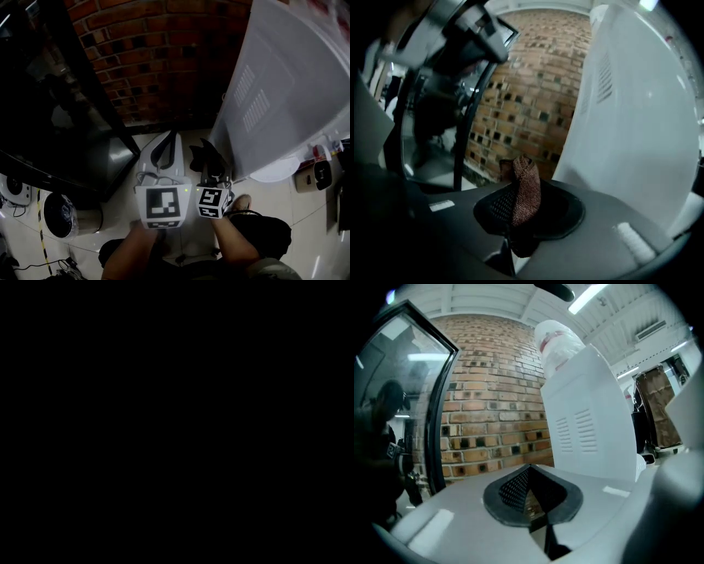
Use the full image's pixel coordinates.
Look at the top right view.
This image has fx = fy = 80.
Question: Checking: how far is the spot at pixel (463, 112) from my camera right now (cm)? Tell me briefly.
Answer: I'd estimate 29.6cm.

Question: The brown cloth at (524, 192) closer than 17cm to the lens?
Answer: Yes

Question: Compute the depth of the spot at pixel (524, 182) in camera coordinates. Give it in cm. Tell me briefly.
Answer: Depth: 7.6cm.

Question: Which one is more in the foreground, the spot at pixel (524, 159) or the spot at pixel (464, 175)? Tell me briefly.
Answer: It looks like the spot at pixel (524, 159) is nearer.

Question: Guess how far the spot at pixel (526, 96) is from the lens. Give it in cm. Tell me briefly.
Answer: 43.4cm from the camera.

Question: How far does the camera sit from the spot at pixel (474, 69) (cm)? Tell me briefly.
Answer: 26.9cm.

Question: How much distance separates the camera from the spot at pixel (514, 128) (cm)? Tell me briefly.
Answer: I'd estimate 44.4cm.

